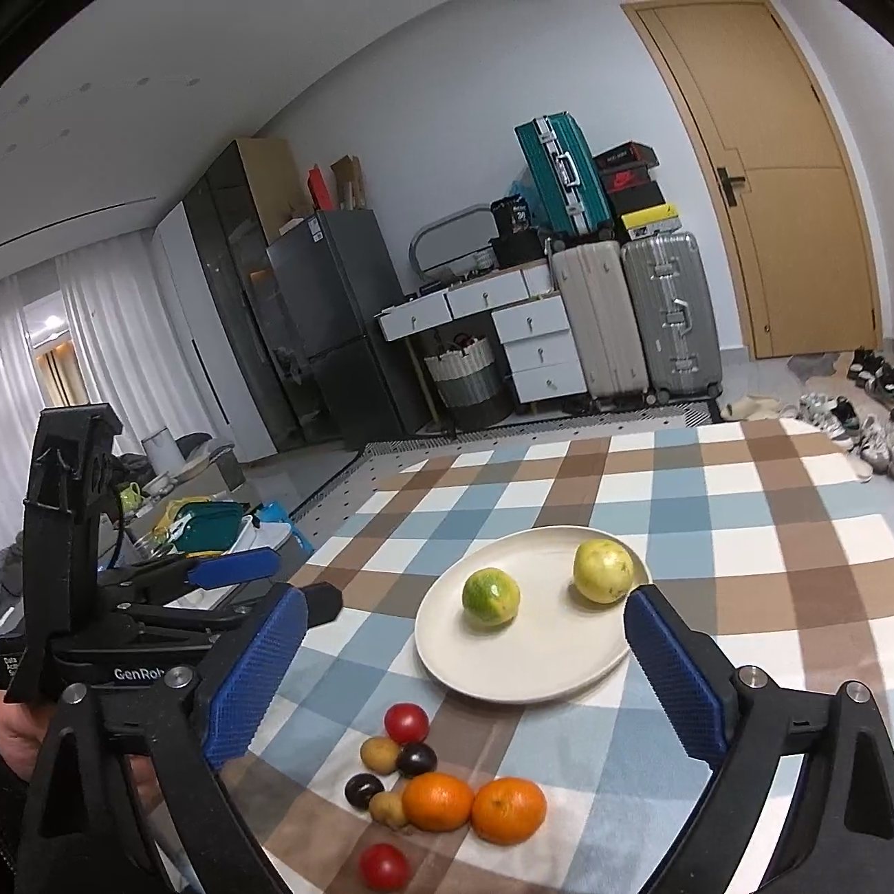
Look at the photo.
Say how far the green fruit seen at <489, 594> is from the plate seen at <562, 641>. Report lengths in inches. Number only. 2.7
